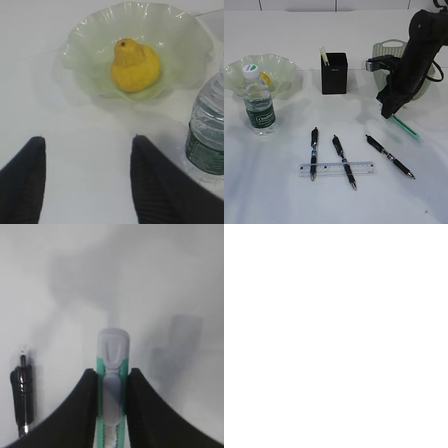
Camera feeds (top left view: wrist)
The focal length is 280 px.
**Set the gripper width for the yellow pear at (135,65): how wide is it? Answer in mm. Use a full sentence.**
The real-world width of the yellow pear at (135,65) is close to 70mm.

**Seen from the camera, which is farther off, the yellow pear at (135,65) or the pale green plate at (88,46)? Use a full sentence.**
Given the yellow pear at (135,65) and the pale green plate at (88,46), the farther one from the lens is the pale green plate.

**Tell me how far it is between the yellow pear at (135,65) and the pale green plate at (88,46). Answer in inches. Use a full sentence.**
Taking depth into account, the yellow pear at (135,65) and the pale green plate at (88,46) are 5in apart.

